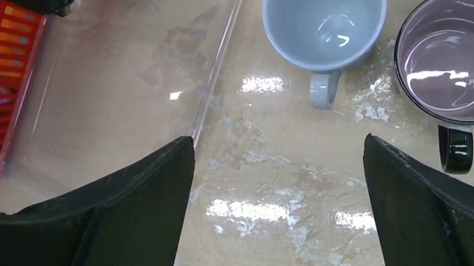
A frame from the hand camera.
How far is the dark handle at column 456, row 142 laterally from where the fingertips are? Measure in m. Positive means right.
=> +0.116
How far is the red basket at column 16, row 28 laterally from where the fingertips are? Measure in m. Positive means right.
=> -0.297
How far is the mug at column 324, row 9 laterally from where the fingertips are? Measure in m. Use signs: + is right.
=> +0.037
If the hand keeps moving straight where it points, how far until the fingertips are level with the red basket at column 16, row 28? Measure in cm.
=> 23.0
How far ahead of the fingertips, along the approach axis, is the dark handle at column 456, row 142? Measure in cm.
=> 4.3
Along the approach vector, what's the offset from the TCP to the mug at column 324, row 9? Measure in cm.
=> 16.4
